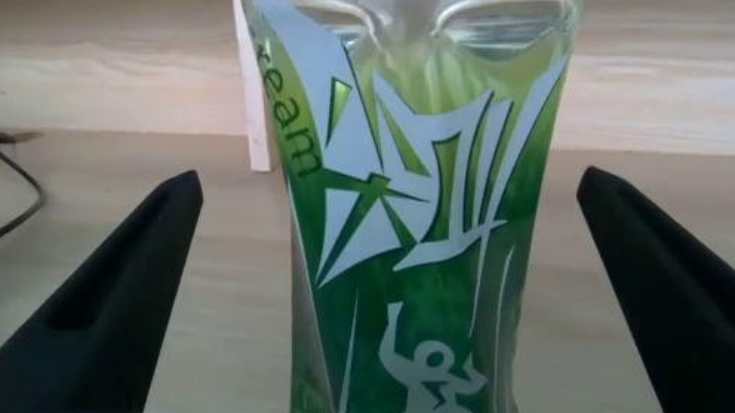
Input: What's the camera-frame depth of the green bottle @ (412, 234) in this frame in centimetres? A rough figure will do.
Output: 9 cm
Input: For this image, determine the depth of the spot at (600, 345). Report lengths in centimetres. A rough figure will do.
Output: 22 cm
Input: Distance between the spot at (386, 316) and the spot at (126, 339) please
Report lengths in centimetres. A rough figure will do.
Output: 5 cm
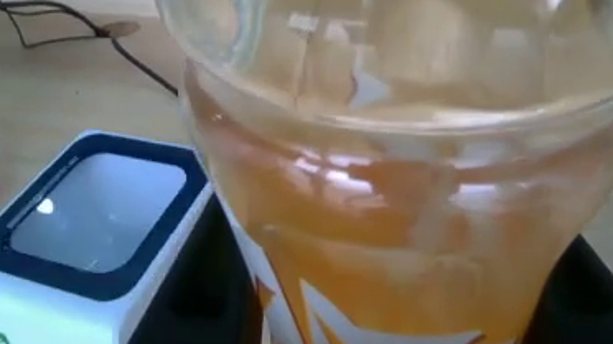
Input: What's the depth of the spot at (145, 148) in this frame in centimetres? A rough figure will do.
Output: 28 cm
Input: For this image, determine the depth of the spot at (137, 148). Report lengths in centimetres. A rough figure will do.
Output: 28 cm
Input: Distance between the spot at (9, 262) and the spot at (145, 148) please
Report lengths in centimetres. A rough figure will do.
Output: 8 cm
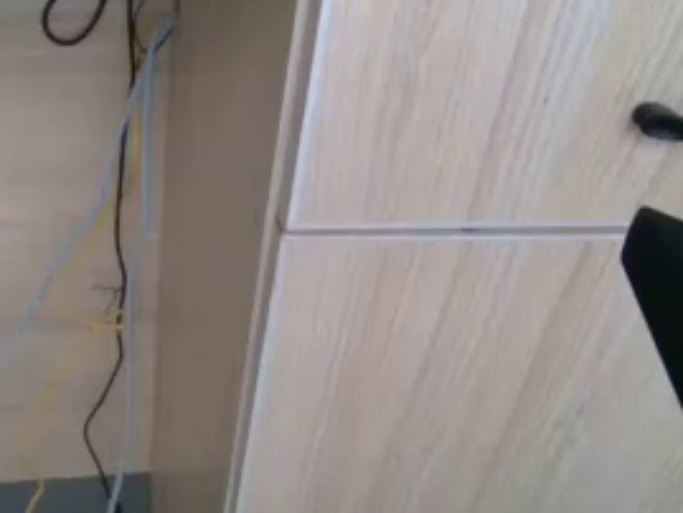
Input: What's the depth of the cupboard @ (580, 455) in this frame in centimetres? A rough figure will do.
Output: 59 cm
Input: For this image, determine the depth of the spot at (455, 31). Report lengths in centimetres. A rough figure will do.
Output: 37 cm
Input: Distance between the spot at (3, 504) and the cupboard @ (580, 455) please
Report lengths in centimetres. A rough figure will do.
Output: 80 cm
